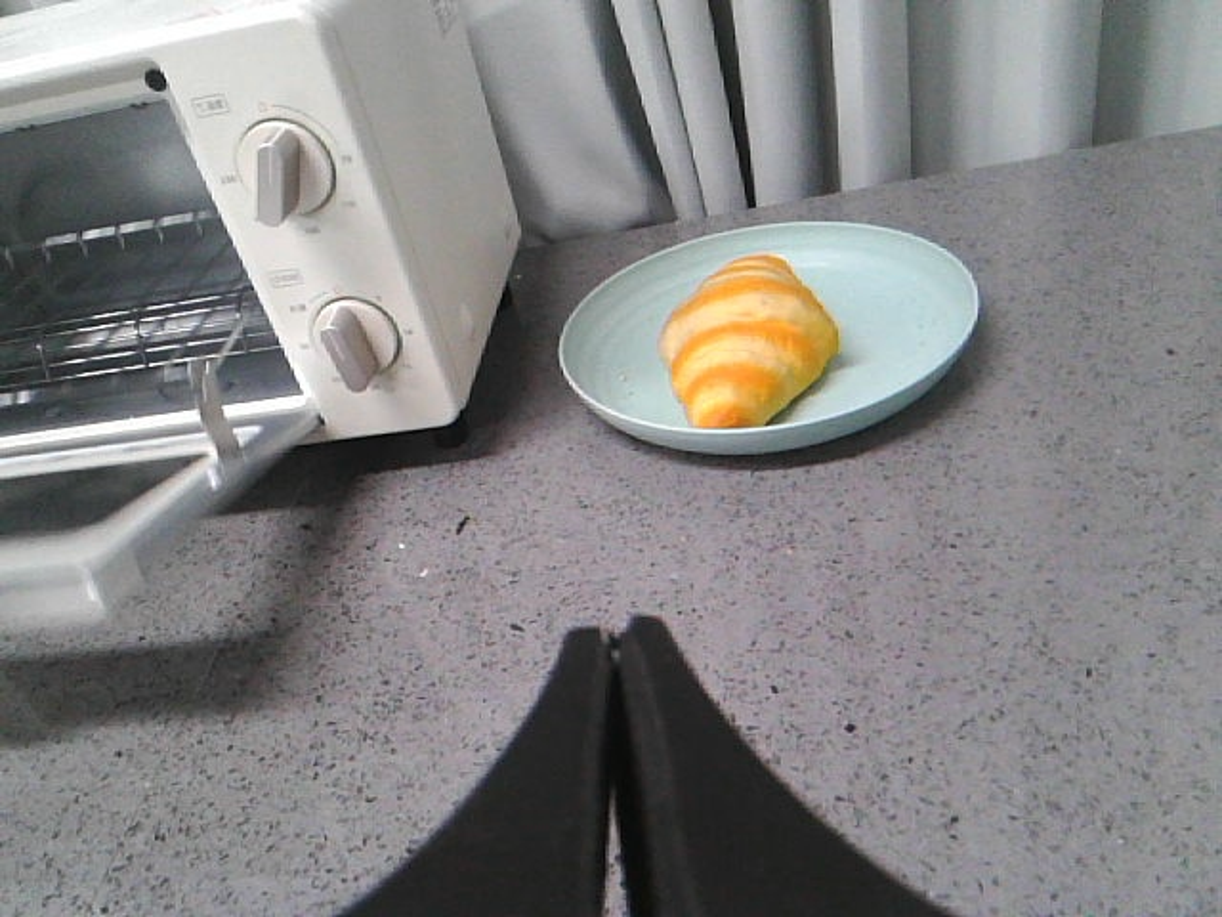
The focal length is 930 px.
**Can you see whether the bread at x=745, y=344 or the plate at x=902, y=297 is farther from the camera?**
the plate

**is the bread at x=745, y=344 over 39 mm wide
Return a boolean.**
true

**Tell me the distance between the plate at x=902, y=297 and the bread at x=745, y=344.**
0.111 m

